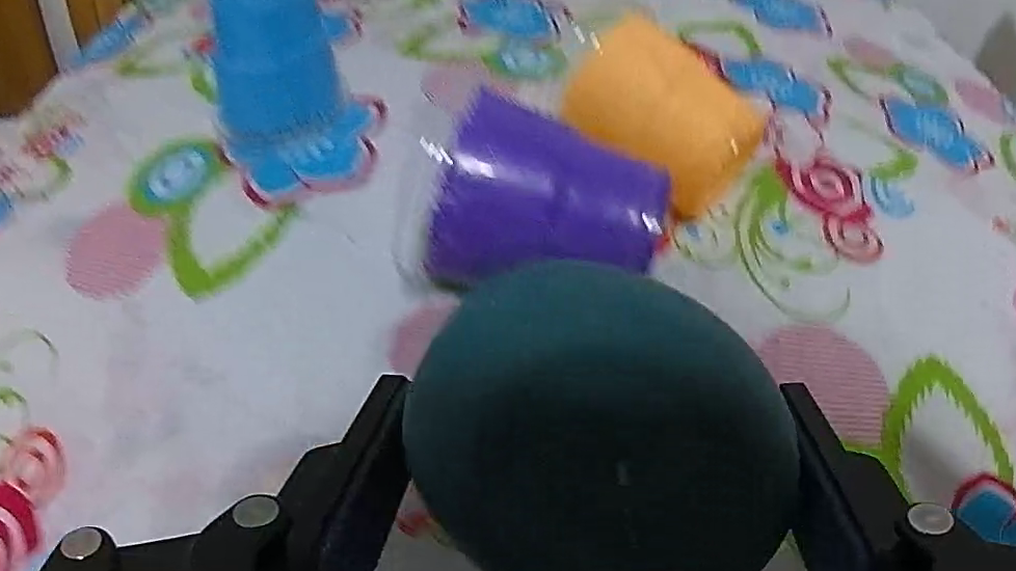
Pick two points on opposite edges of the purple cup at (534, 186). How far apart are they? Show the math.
Physical size ≈ 7.6 cm
Edges: (435, 186), (671, 188)
Size in the image = √((671 - 435)² + (188 - 186)²) = 236 px
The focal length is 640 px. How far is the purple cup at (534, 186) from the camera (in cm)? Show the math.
Depth = focal length · physical size / size in the image = 640 · 7.6 / 236 = 20.6 cm
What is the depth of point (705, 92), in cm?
25.1
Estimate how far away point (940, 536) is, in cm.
6.6
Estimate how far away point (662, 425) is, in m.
0.08
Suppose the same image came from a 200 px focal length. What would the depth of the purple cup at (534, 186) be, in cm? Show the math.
Depth = focal length · physical size / size in the image = 200 · 7.6 / 236 = 6.4 cm
